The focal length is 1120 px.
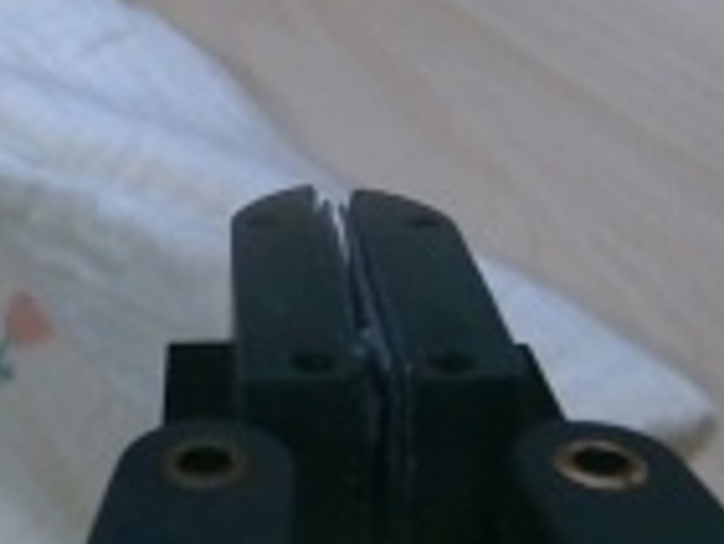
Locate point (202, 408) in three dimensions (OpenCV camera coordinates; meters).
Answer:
(-0.012, 0.010, 0.081)

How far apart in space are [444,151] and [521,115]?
19 millimetres

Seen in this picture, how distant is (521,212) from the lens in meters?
0.235

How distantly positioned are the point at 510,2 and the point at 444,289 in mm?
200

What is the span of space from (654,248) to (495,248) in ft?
0.100

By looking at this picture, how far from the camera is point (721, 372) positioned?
0.682 feet

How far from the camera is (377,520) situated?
3.17 inches

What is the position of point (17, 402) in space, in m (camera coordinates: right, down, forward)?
(-0.071, 0.027, 0.224)

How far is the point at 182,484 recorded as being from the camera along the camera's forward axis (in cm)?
6.6

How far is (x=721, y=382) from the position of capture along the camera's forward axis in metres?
0.206

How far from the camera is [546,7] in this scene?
0.889ft

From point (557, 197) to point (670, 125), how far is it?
1.18 inches

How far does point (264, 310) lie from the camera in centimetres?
8.3

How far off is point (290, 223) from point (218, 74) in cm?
17.8

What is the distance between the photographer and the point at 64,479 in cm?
21.2

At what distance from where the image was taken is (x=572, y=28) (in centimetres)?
26.5

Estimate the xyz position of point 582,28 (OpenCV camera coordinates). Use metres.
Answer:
(0.051, -0.057, 0.265)

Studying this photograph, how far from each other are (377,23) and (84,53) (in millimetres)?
73
